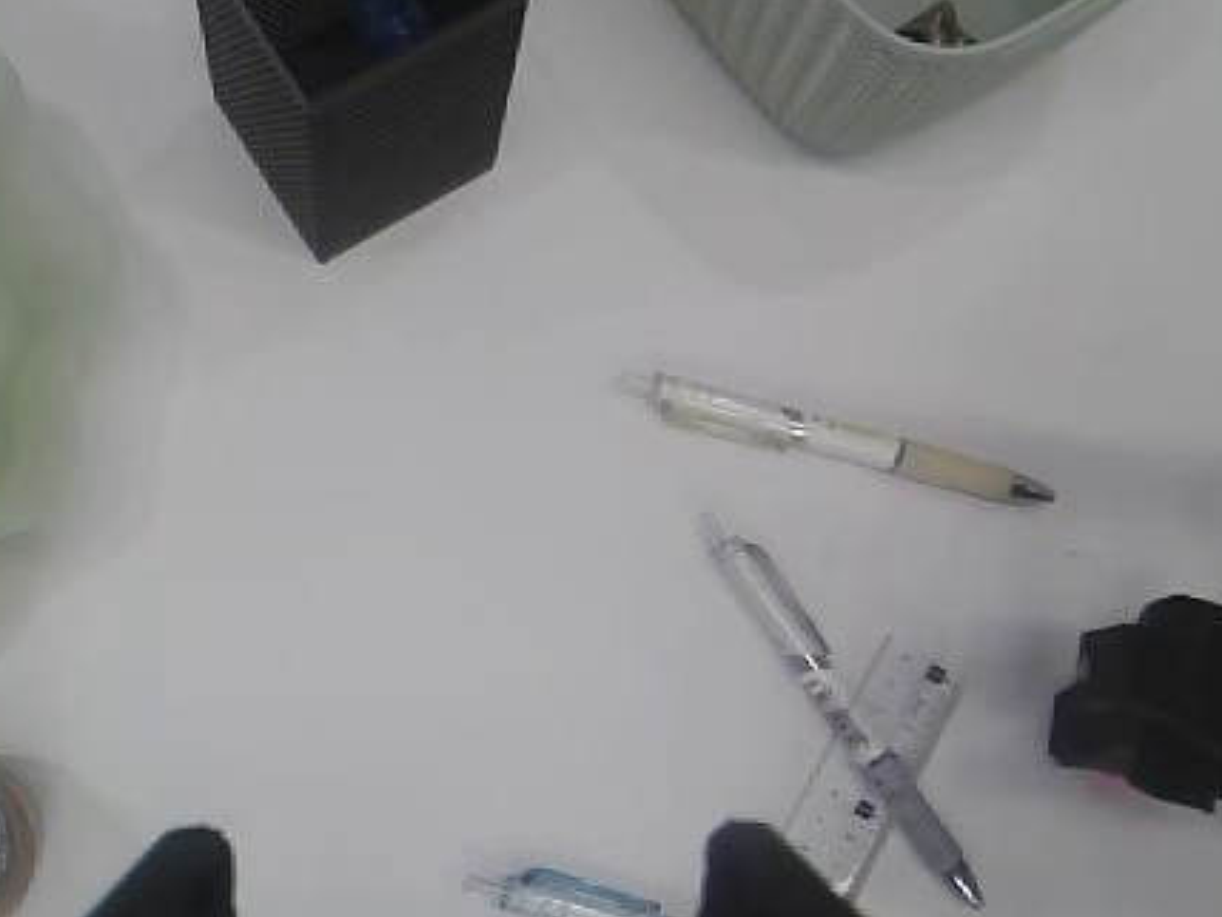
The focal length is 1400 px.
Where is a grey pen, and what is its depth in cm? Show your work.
Location: (744, 562)
Edge pixels: (711, 515), (972, 906)
Size in the image = √((972 − 711)² + (906 − 515)²) = 470 px
Physical size ≈ 14.6 cm
Distance = focal length × physical size ÷ size in the image = 1400 × 14.6 ÷ 470 = 43.5 cm
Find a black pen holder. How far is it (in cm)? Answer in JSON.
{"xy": [360, 132], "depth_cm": 39.5}
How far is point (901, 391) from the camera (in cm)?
47.5
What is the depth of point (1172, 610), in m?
0.39
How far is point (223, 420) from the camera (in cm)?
46.0
